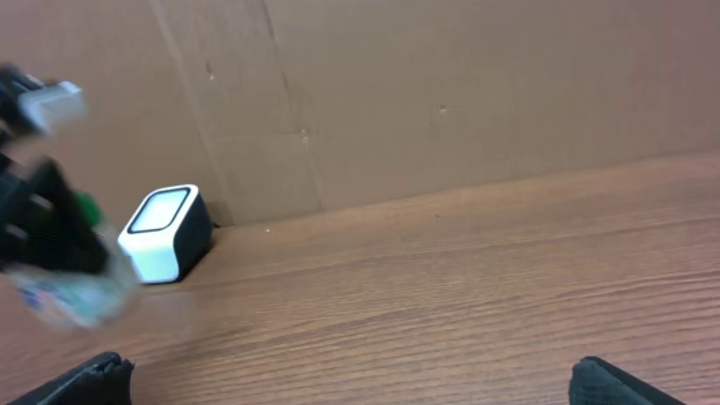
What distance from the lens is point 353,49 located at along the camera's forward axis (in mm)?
562

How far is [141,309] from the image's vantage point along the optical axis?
1.694 ft

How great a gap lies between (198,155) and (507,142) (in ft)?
1.44

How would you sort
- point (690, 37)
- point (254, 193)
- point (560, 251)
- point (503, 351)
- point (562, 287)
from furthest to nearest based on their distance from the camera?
point (254, 193), point (690, 37), point (560, 251), point (562, 287), point (503, 351)

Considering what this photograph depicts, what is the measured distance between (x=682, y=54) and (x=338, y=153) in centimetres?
44.0

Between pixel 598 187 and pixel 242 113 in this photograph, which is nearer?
pixel 598 187

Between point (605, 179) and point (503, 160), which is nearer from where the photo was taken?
point (605, 179)

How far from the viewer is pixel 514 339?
0.34 metres

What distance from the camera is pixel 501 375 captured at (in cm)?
31.4

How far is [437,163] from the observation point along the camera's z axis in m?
0.61

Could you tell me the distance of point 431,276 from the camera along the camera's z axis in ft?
1.46

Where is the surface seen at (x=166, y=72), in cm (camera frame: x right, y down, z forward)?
(-26.4, -17.7, 60.1)

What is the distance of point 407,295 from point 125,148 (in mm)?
491

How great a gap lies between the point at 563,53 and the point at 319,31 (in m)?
0.30

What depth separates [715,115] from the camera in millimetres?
548

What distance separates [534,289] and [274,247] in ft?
1.10

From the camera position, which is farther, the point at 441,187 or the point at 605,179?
the point at 441,187

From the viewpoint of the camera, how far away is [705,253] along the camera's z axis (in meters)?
0.38

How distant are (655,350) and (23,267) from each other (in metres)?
0.41

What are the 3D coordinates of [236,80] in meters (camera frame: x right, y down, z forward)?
(-0.166, -0.164, 0.595)

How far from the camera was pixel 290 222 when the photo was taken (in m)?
0.65

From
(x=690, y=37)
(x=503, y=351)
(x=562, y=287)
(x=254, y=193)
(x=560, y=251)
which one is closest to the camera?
(x=503, y=351)

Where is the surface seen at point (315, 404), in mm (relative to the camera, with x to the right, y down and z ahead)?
(-34, 153, 327)
